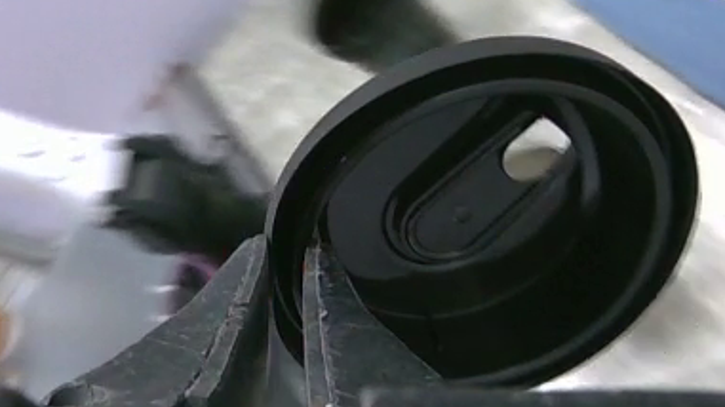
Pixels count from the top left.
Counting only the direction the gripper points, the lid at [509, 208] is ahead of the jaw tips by 1.8 centimeters.
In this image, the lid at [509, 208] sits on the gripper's right.
